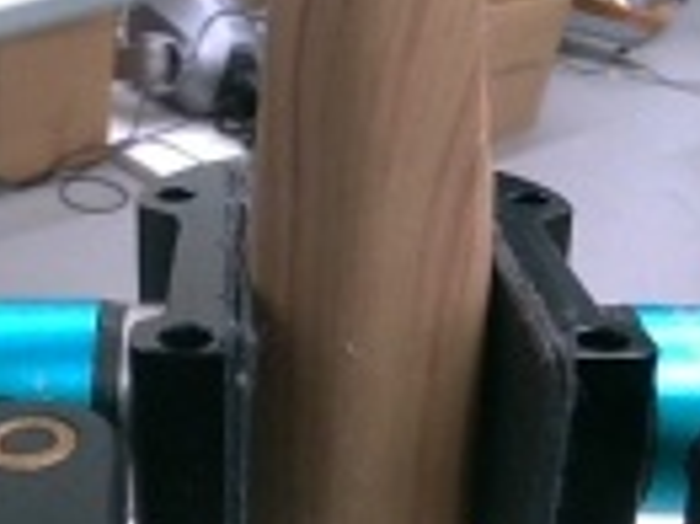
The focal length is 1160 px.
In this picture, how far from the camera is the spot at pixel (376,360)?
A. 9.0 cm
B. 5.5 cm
A
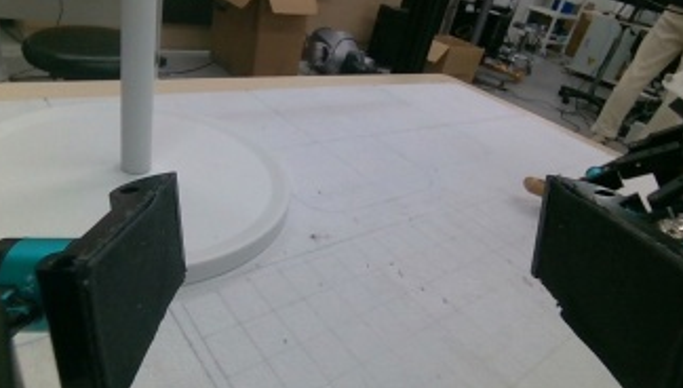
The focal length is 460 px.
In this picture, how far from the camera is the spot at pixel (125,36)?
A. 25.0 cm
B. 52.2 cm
A
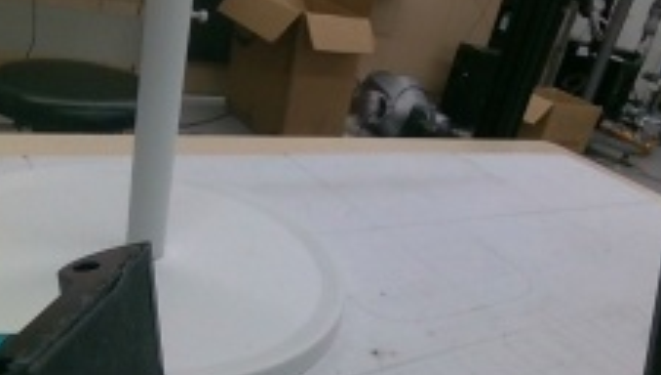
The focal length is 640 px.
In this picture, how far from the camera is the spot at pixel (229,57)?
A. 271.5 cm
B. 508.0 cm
A
